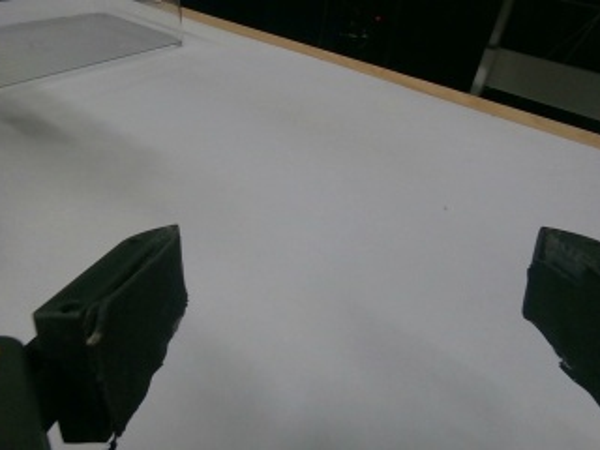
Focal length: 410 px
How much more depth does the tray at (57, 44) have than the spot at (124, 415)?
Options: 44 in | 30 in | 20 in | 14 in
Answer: 14 in
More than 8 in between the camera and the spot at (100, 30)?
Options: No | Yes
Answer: Yes
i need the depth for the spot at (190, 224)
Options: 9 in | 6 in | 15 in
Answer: 9 in
